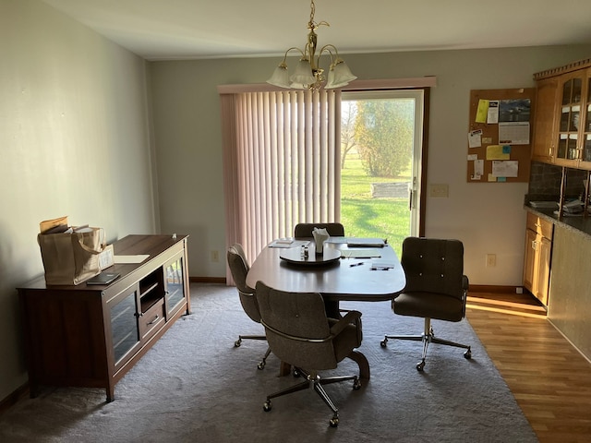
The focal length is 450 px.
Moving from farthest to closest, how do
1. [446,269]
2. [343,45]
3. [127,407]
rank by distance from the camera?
[343,45]
[446,269]
[127,407]

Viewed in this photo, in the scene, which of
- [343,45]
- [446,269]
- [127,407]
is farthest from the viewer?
[343,45]

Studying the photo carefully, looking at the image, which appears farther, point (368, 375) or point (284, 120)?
point (284, 120)

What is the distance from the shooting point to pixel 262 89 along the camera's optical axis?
4414 mm

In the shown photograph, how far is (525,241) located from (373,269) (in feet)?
7.98

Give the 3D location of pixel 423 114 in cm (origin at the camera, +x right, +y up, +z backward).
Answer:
(124, 104, -436)

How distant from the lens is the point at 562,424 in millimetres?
2443

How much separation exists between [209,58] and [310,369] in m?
3.34

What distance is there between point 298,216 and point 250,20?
2.00m

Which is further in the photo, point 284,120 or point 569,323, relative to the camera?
point 284,120

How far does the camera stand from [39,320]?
8.71 feet

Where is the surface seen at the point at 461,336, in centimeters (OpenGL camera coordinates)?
(131, -91, -354)

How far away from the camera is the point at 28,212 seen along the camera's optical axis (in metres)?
2.80

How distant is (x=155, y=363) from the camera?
10.4 feet

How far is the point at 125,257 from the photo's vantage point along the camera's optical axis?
322cm

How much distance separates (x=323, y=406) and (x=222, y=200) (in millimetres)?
2677

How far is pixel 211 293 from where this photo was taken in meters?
4.61

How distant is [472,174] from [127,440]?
145 inches

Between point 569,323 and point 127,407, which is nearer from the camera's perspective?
point 127,407

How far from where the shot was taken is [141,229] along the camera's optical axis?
4.47m

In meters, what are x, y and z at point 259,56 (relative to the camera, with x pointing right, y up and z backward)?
(-0.35, 1.63, -4.43)

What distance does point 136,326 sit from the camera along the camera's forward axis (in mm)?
3049

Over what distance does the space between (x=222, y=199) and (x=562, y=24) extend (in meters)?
3.37
